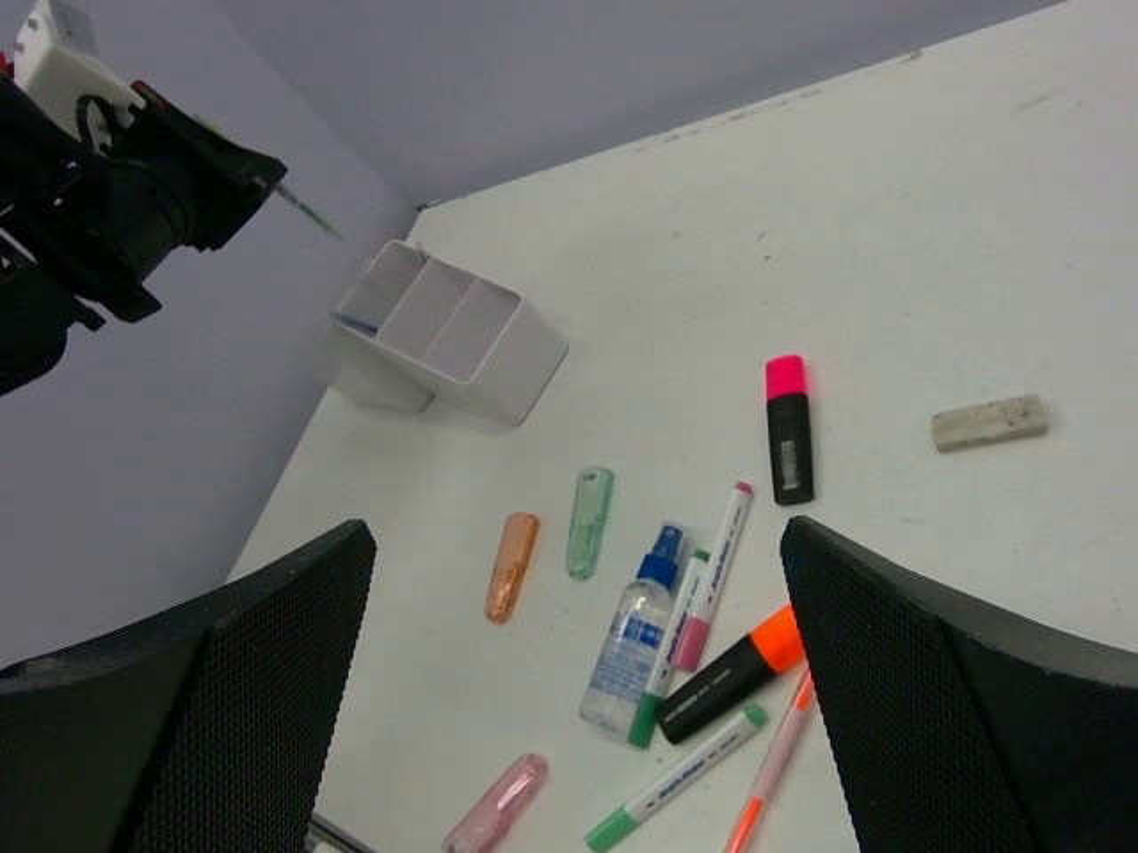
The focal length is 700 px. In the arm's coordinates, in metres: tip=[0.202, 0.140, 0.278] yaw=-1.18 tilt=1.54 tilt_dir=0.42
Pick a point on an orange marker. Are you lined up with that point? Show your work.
Orange marker: at (788, 736)
Going straight down, the gripper lands at: (904, 764)
Gap right in the image ≈ -0.051 m
Gap up in the image ≈ 0.019 m
Image right, in the arm's axes = (cos(yaw), sin(yaw)) = (cos(-1.18), sin(-1.18)) = (0.381, -0.925)
Image up, in the arm's axes = (-sin(yaw), cos(yaw)) = (0.925, 0.381)
Move = gap right * image right + gap up * image up = -0.051 * (0.381, -0.925) + 0.019 * (0.925, 0.381) = (-0.002, 0.054) m
Target = tip + move = (0.202, 0.140) + (-0.002, 0.054) = (0.200, 0.194) m
Length of the move = sqrt((-0.002)^2 + 0.054^2) = 0.054 m
Lined up (within 0.02 m)? 0.054 >= 0.02, so no
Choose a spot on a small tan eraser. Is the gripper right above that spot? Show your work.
Small tan eraser: at (1014, 418)
Going straight down, the gripper lands at: (904, 764)
Gap right in the image ≈ 0.101 m
Gap up in the image ≈ 0.155 m
Image right, in the arm's axes = (cos(yaw), sin(yaw)) = (cos(-1.18), sin(-1.18)) = (0.381, -0.925)
Image up, in the arm's axes = (-sin(yaw), cos(yaw)) = (0.925, 0.381)
Move = gap right * image right + gap up * image up = 0.101 * (0.381, -0.925) + 0.155 * (0.925, 0.381) = (0.182, -0.034) m
Target = tip + move = (0.202, 0.140) + (0.182, -0.034) = (0.384, 0.106) m
Length of the move = sqrt(0.182^2 + (-0.034)^2) = 0.185 m
Lined up (within 0.02 m)? 0.185 >= 0.02, so no
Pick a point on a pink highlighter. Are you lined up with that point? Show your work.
Pink highlighter: at (488, 821)
Going straight down, the gripper lands at: (904, 764)
Gap right in the image ≈ -0.244 m
Gap up in the image ≈ -0.007 m
Image right, in the arm's axes = (cos(yaw), sin(yaw)) = (cos(-1.18), sin(-1.18)) = (0.381, -0.925)
Image up, in the arm's axes = (-sin(yaw), cos(yaw)) = (0.925, 0.381)
Move = gap right * image right + gap up * image up = -0.244 * (0.381, -0.925) + (-0.007) * (0.925, 0.381) = (-0.099, 0.223) m
Target = tip + move = (0.202, 0.140) + (-0.099, 0.223) = (0.103, 0.363) m
Length of the move = sqrt((-0.099)^2 + 0.223^2) = 0.244 m
Lined up (within 0.02 m)? 0.244 >= 0.02, so no
